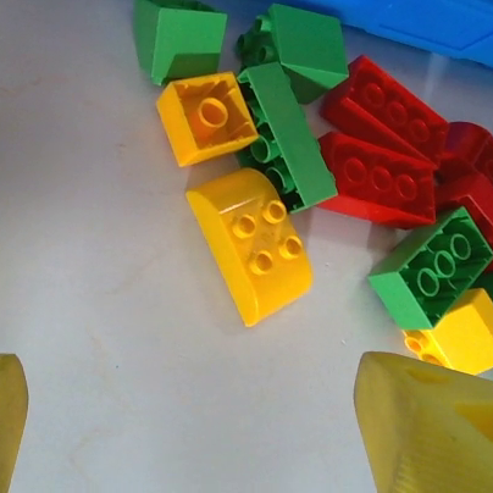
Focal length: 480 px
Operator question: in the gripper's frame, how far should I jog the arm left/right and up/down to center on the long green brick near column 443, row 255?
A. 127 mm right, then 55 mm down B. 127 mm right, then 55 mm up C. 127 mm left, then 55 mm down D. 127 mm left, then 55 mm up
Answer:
A.
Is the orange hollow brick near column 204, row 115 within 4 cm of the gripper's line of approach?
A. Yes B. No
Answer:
A.
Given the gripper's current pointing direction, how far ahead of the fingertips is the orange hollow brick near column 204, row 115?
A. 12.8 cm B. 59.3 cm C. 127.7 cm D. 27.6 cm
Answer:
A.
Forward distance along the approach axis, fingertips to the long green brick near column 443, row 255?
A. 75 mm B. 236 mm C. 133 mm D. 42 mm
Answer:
C.
